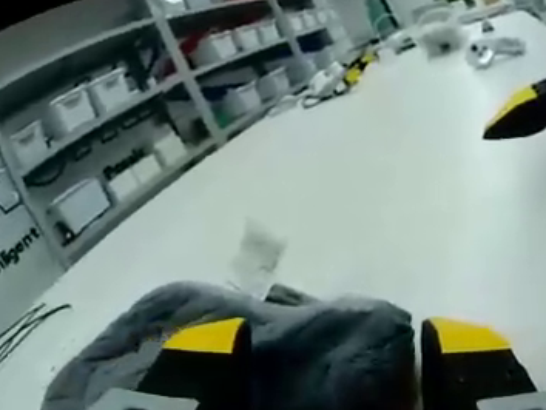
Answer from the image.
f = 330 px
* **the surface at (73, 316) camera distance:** 0.47 metres.
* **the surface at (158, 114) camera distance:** 2.83 metres.
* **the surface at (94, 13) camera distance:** 2.42 metres.
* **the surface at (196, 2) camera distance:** 2.56 metres.
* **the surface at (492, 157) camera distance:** 0.24 metres.
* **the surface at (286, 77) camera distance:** 3.47 metres.
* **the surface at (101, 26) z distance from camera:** 2.47 metres.
